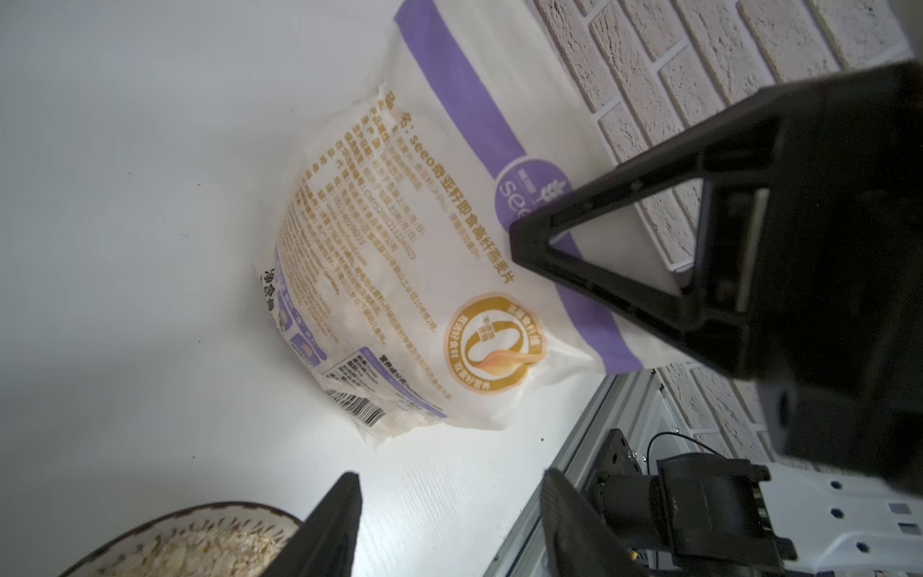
Given the gripper's current pointing direction, how far ahead of the fingertips is the breakfast bowl @ <199, 545>? No need to be exact. -> 10 millimetres
Which way should I jog the tool to line it up with the breakfast bowl @ <199, 545>, left or right? -> left
To aim the TCP right at the breakfast bowl @ <199, 545>, is that up or down in the image? -> down
